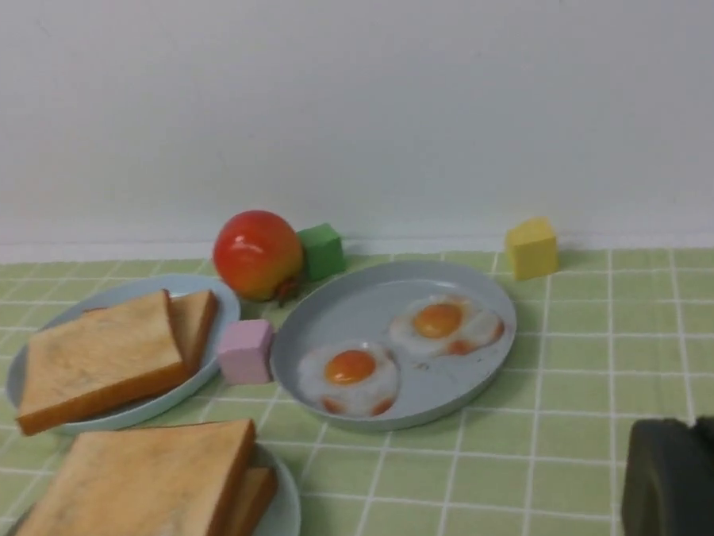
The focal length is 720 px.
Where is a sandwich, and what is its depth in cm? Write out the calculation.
Location: (136, 495)
Opposite edges: (44, 495), (274, 495)
Size in pixels = 274 − 44 = 230 px
Physical size ≈ 13.3 cm
Depth = focal length × physical size / size in pixels = 720 × 13.3 / 230 = 41.6 cm
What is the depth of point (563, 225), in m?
0.636
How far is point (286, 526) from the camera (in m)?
0.425
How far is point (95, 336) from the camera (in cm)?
57.1
